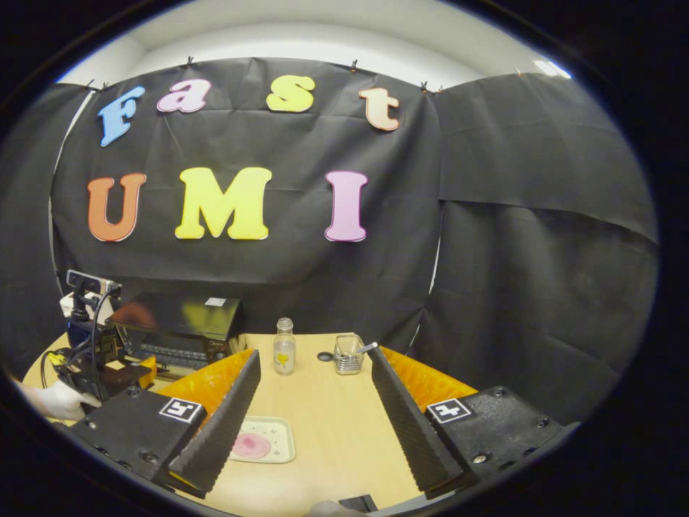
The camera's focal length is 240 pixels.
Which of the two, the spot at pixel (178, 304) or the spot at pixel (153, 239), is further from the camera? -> the spot at pixel (153, 239)
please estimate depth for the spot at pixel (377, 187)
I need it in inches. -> 34.8 in
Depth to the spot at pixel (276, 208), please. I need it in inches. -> 31.4 in
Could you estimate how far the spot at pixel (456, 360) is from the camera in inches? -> 31.2 in
